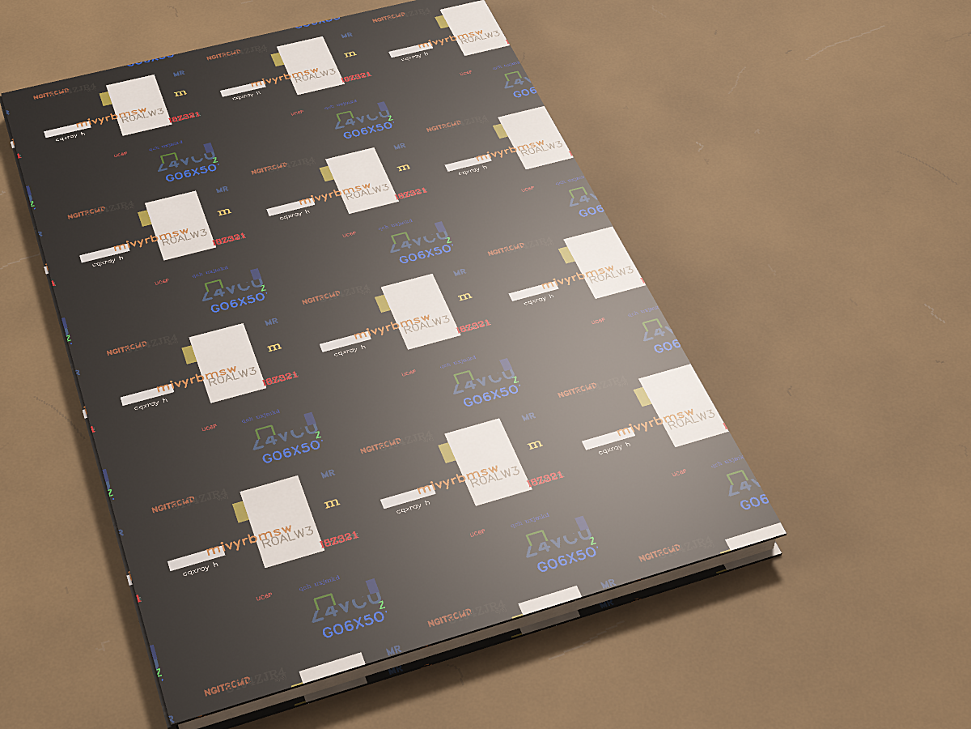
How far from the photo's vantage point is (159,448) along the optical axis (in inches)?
18.11

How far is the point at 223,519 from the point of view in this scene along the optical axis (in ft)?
1.461

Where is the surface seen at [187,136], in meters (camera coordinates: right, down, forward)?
(-0.093, -0.071, 0.538)

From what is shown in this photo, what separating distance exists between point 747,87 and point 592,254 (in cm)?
10.2

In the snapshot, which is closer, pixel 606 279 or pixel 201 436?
pixel 201 436

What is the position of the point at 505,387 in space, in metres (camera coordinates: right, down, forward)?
(0.005, 0.006, 0.474)

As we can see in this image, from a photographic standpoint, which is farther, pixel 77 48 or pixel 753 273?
pixel 77 48

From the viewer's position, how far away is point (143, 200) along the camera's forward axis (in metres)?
0.520

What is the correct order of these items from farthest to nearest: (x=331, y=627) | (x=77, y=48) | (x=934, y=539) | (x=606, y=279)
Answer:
(x=77, y=48)
(x=606, y=279)
(x=934, y=539)
(x=331, y=627)

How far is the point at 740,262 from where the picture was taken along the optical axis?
1.699 ft

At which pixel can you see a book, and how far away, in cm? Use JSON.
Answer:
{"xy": [363, 360], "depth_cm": 48.0}

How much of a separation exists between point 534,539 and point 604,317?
3.10 inches

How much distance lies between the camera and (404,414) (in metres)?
0.468

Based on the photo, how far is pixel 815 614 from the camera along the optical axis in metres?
0.439

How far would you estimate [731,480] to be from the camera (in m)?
0.453

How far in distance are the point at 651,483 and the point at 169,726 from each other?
138mm

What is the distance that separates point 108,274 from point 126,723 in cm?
14.1

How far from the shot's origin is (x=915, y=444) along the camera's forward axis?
474 millimetres
